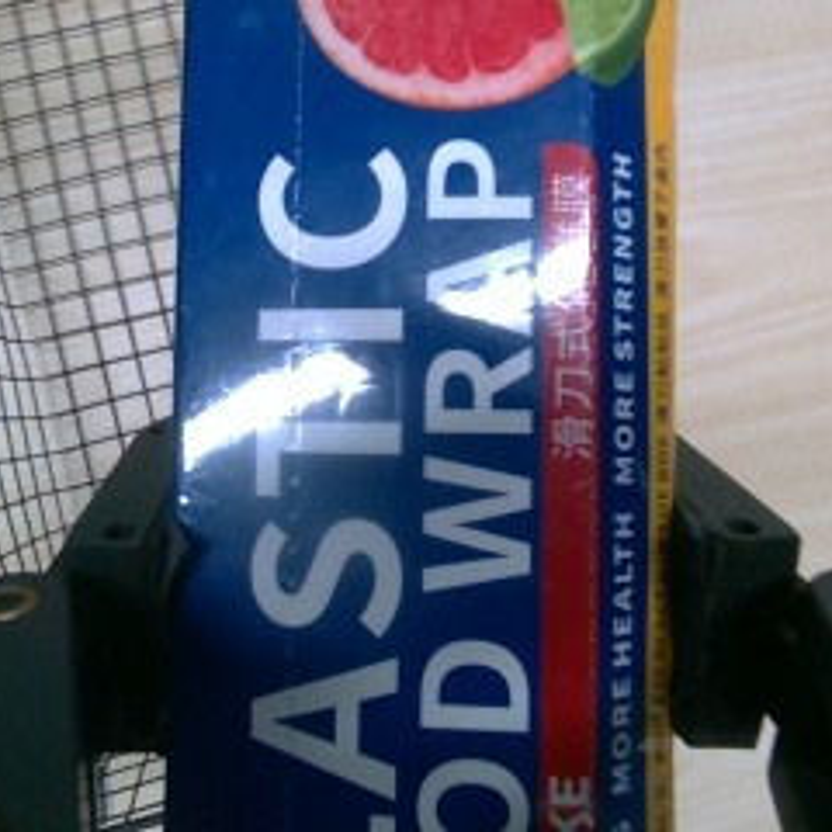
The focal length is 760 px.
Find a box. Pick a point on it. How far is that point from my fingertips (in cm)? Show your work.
Where the fingertips would meet: pixel (390, 466), depth ≈ 11.4 cm
Box: pixel (424, 244), depth ≈ 7.5 cm
Ahead = object depth - fingertip depth = 7.5 - 11.4 = -3.9 cm
Right of the fingertips ≈ 0.0 cm
Down from the fingertips ≈ -2.5 cm
Total distance = √(ahead² + right² + down²) = √((-3.9)² + 0.0² + (-2.5)²) = 4.6 cm
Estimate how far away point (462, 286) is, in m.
0.07
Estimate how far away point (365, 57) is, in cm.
7.6
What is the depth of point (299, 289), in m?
0.08
